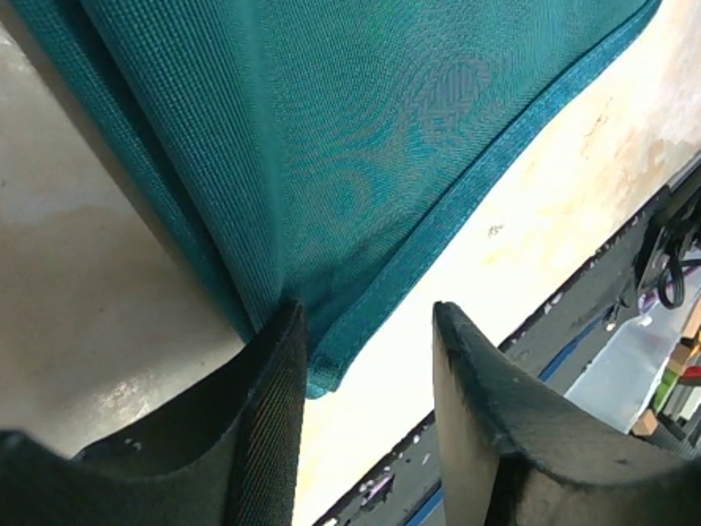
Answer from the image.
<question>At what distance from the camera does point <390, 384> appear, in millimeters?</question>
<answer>220</answer>
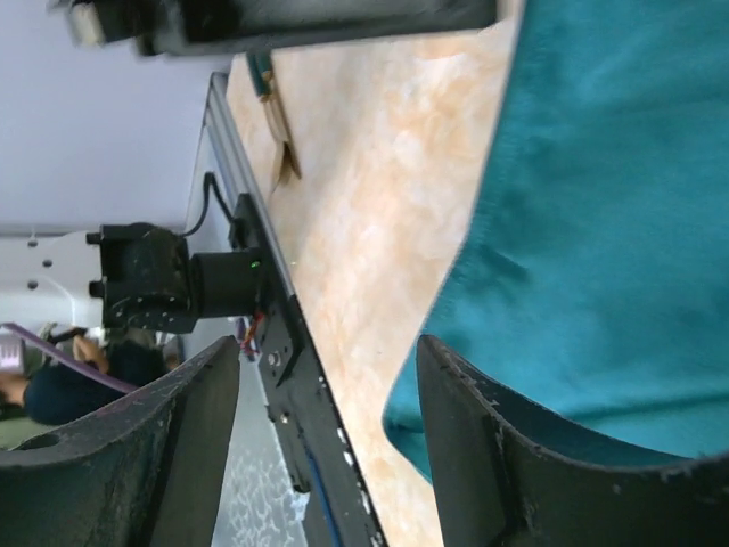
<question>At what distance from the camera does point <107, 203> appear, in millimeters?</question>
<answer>707</answer>
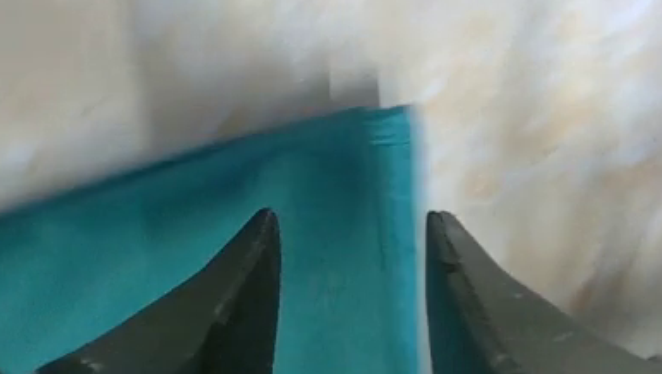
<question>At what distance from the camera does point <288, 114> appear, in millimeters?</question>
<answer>165</answer>
